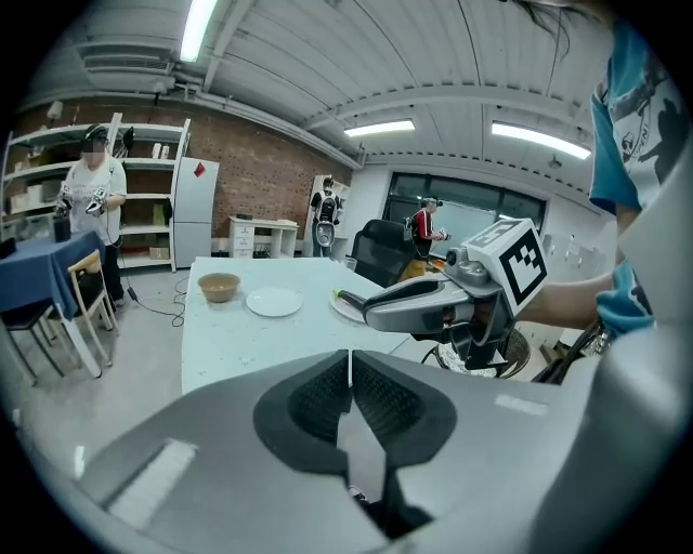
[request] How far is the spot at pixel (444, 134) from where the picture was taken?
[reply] 79.3 in
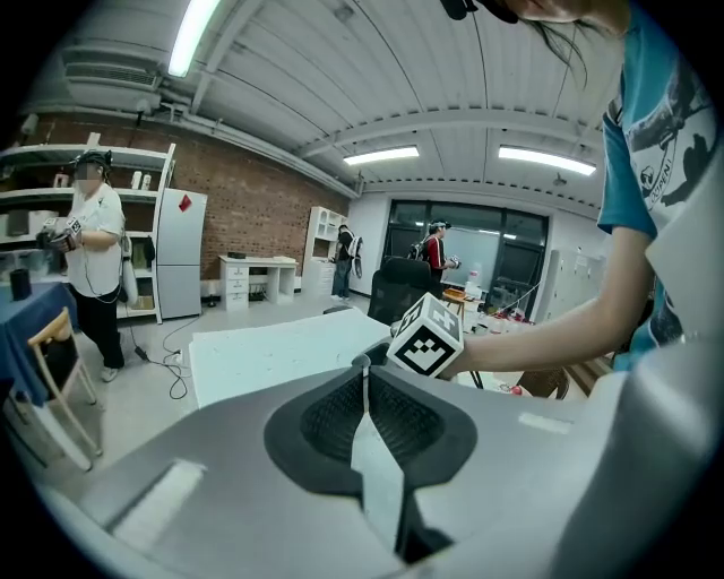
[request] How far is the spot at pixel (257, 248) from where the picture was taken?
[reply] 105.5 in
